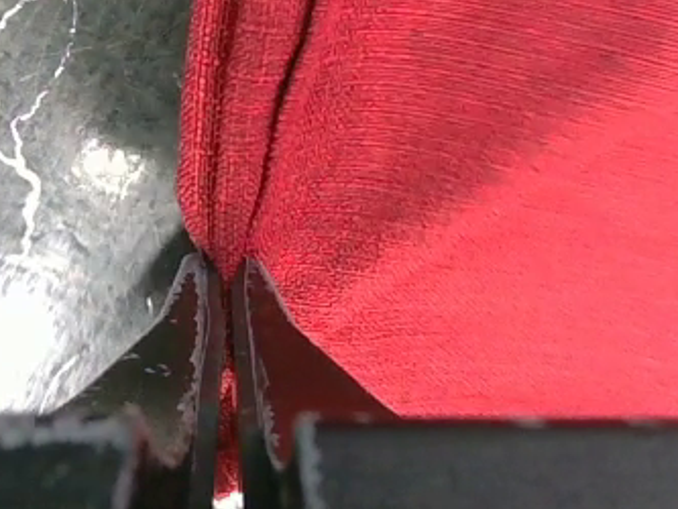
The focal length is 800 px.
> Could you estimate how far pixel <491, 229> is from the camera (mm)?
Around 174 millimetres
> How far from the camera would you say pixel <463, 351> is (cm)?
Around 19.3 centimetres
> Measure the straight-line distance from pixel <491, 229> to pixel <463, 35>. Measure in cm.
Around 4.4 centimetres
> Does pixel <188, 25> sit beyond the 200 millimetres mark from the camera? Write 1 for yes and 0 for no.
0
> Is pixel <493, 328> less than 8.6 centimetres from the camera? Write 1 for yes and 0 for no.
0
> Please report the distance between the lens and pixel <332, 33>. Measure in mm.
Around 141 millimetres
